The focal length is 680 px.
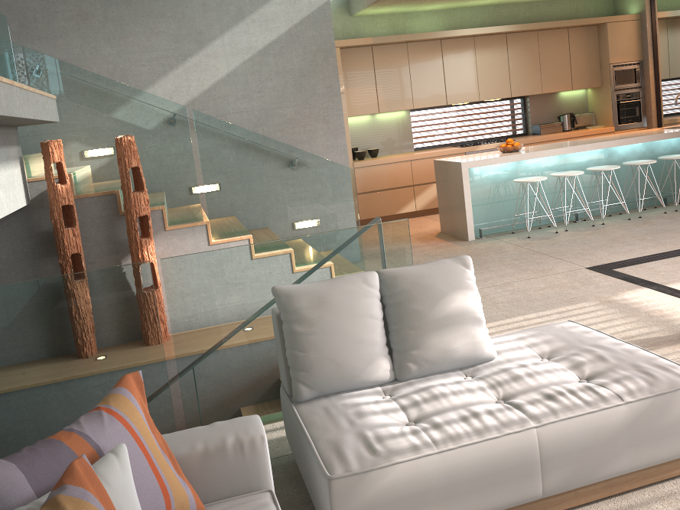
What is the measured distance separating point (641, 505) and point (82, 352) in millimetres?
2575

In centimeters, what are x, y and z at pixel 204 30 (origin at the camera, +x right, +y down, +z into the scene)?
(-133, -220, 653)

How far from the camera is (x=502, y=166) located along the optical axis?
7761 mm

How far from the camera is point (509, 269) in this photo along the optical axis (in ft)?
20.4

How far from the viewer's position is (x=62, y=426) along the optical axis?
3.44m

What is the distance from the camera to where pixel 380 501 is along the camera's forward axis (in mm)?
2378

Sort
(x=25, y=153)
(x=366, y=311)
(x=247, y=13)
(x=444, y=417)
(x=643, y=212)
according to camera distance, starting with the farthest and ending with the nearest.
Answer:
(x=643, y=212)
(x=247, y=13)
(x=25, y=153)
(x=366, y=311)
(x=444, y=417)

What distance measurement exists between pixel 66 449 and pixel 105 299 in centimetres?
159

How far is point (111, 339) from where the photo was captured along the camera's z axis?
3.43 metres

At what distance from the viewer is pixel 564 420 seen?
2.54 meters

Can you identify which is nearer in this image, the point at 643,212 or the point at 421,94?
the point at 643,212

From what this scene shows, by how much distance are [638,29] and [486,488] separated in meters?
9.55

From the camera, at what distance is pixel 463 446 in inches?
96.3

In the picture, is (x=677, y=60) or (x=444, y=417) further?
(x=677, y=60)

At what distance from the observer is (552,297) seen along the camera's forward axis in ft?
17.2

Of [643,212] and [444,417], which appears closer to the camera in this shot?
[444,417]

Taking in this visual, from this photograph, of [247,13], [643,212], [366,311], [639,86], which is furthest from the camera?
[639,86]

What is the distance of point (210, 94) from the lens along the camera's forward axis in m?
6.65

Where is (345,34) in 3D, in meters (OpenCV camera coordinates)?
(0.08, -3.18, 9.51)

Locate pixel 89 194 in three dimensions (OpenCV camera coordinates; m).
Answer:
(-1.92, -0.47, 5.20)

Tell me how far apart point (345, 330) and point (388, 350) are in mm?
318

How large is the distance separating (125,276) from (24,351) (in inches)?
22.8

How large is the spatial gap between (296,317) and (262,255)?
0.70 meters
